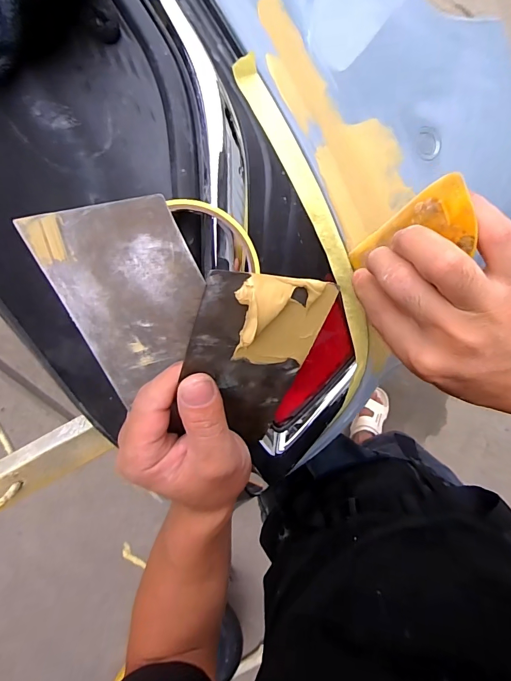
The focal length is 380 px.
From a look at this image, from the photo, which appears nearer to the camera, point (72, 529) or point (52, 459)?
point (52, 459)

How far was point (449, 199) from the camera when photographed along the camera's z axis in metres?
0.18

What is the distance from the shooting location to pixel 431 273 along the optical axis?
0.595ft

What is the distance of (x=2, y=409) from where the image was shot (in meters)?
1.24

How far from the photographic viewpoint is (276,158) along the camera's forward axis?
0.813ft

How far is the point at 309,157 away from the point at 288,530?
0.43 meters

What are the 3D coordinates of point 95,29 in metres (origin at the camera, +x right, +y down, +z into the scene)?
(-0.090, -0.175, 0.216)

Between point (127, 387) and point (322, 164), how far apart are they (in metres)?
0.19

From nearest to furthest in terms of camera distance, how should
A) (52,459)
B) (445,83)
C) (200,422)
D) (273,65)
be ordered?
1. (200,422)
2. (273,65)
3. (445,83)
4. (52,459)

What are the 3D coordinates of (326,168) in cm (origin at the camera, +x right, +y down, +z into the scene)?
(4.7, -11.4, 25.4)

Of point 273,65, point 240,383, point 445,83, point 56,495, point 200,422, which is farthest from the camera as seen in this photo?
point 56,495

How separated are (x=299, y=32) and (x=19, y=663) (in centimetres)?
181.8

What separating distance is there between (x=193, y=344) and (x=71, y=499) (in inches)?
50.12

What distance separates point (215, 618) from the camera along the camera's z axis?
0.34 m

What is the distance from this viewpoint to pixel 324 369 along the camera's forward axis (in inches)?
12.00

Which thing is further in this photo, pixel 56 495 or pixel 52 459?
pixel 56 495

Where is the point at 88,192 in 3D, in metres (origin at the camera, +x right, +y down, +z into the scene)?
(-0.098, -0.086, 0.224)

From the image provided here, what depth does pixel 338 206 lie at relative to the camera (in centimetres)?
25.9

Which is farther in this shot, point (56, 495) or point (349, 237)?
point (56, 495)

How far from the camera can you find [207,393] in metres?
0.19

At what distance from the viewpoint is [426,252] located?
0.601 feet

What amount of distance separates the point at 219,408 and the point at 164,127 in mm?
169

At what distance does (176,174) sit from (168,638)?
35.9 centimetres
